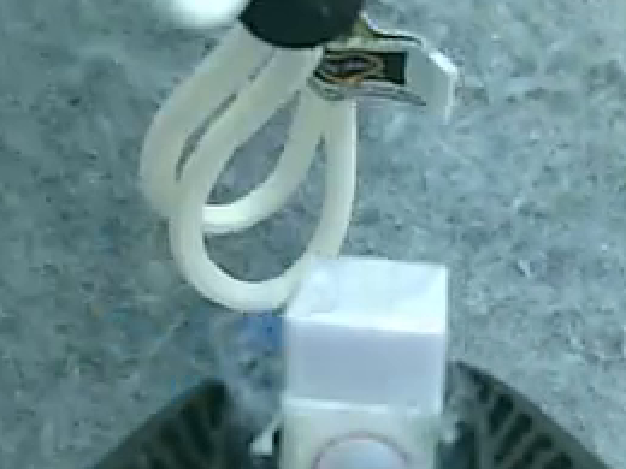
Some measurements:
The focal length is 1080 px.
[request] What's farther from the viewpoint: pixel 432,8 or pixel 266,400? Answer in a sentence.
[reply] Pixel 432,8 is more distant.
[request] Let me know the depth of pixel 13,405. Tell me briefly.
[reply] 23.5 centimeters, roughly.
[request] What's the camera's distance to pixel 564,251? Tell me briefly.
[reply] Somewhere near 22.4 centimeters.
